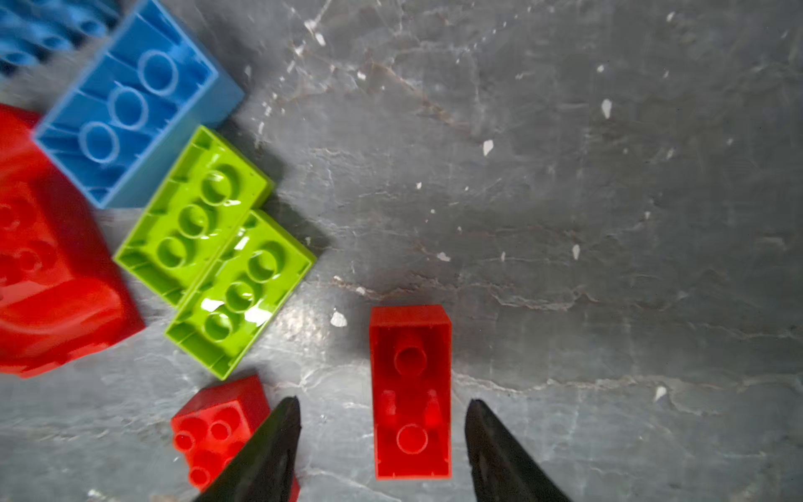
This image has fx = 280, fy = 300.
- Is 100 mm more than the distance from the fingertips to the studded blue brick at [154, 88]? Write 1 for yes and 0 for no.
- 0
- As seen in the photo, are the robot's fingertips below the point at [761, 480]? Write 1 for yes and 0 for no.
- 0
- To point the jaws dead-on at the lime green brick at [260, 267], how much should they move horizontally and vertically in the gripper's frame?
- 51 mm to the left, 28 mm up
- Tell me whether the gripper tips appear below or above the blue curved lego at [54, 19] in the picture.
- below
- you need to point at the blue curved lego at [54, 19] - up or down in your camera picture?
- up
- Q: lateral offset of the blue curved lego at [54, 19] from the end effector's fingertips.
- 119 mm to the left
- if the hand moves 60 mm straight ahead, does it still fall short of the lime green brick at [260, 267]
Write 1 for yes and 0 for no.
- 0
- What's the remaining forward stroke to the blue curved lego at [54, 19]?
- 68 mm
